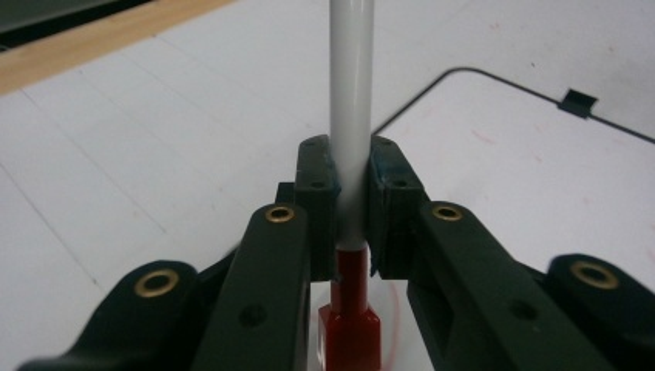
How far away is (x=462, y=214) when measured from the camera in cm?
7.5

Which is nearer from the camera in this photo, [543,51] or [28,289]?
[28,289]

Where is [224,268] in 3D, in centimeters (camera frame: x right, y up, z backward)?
(-2.2, -1.8, -7.4)

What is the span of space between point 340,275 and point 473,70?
18.0 cm

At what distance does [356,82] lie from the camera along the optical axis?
0.291 feet

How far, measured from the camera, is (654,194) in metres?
0.151

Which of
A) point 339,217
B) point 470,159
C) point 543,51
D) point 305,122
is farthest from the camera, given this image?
point 543,51

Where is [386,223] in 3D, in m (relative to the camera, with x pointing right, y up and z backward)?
(0.015, -0.009, -0.081)

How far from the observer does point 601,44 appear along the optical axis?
0.809 ft

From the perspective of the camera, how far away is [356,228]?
0.096 metres

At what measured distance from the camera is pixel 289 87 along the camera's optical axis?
206mm

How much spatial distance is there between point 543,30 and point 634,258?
20.4cm

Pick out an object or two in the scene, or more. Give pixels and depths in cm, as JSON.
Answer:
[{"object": "slim marker", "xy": [352, 116], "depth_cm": 9.2}]

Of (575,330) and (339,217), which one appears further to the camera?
(339,217)

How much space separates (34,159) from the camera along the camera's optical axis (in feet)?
0.542

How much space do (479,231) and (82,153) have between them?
186 millimetres

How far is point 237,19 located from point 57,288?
8.71 inches

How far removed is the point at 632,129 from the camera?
0.612 feet
